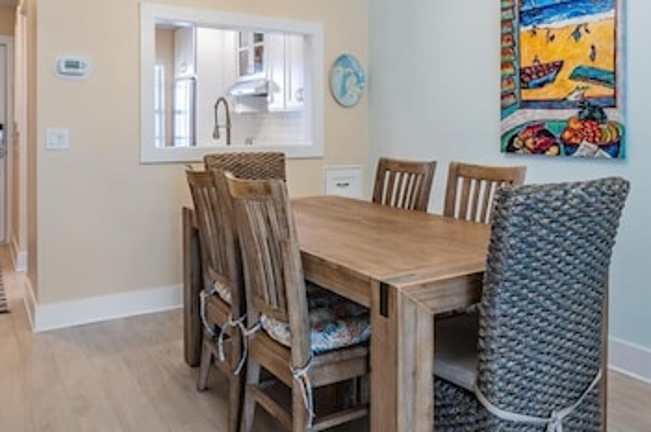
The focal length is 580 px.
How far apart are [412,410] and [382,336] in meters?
0.20

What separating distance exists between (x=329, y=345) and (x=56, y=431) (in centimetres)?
123

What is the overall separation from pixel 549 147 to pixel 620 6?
0.78 metres

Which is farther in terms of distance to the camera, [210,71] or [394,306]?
[210,71]

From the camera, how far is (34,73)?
3.52 meters

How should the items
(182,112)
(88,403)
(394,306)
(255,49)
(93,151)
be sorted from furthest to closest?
(182,112) > (255,49) > (93,151) > (88,403) > (394,306)

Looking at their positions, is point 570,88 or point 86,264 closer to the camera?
point 570,88

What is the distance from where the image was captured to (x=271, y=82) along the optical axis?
4922 millimetres

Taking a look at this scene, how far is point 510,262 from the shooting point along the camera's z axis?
142 cm

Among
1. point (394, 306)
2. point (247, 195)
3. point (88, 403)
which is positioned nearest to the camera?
point (394, 306)

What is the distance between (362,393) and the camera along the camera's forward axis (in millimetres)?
2483

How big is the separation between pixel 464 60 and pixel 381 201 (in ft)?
3.79

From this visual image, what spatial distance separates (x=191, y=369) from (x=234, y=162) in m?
1.11

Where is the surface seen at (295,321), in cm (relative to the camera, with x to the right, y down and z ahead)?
(-9, 32, 185)

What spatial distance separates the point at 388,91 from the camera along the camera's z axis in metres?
4.27

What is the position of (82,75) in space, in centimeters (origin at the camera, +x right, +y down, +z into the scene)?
(-145, -86, 351)

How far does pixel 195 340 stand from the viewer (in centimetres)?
297

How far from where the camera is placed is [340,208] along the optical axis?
9.42ft

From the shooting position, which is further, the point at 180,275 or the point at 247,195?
the point at 180,275

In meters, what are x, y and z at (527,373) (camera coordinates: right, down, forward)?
(0.53, 0.40, 1.53)

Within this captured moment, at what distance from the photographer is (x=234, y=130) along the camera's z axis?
6003mm

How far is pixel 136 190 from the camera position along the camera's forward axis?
12.5 feet

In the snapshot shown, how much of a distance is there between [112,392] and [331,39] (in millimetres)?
2796
